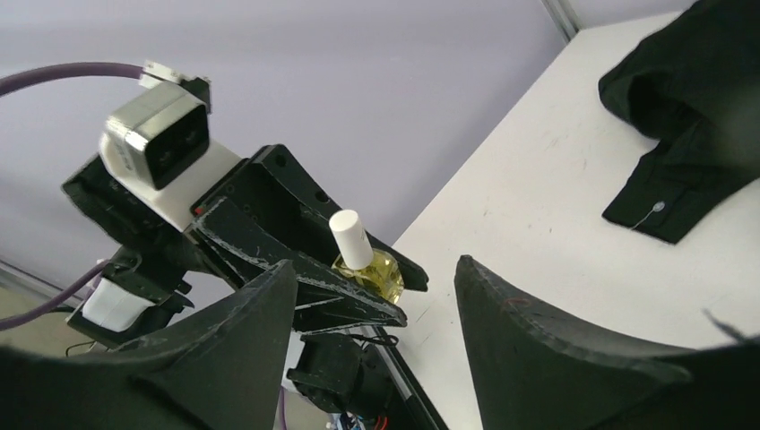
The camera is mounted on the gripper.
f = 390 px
Prompt: With the gripper heading straight on, would it pass within 4.5 centimetres of the white cap near (347, 227)? (Y/N)
Response: Y

Prompt: Does the gripper undershoot the polish bottle with its fingertips when it advances 5 centimetres in its pointing direction? (Y/N)
Response: N

Prompt: Hey, if I nudge the gripper 1.9 centimetres forward, are the fingertips going to end up past the white cap near (347, 227)? (Y/N)
Response: N

